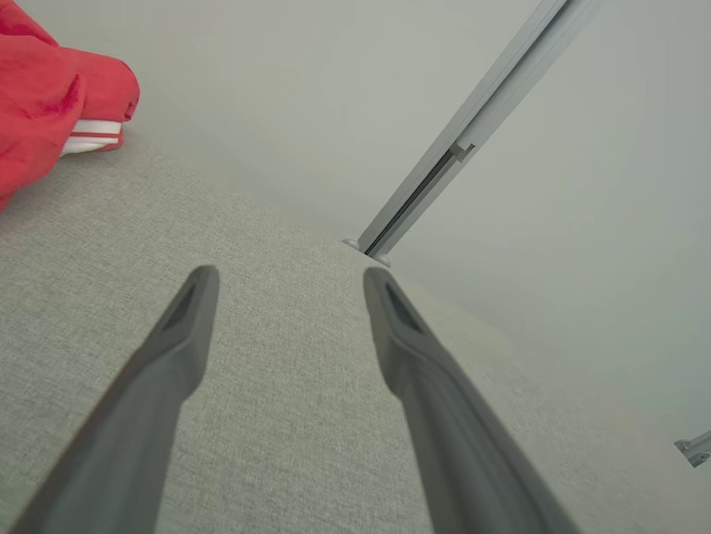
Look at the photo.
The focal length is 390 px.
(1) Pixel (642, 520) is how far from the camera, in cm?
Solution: Approx. 37 centimeters.
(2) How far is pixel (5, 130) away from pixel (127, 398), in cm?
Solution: Approx. 22 centimeters.
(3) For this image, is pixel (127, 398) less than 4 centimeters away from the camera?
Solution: Nope.
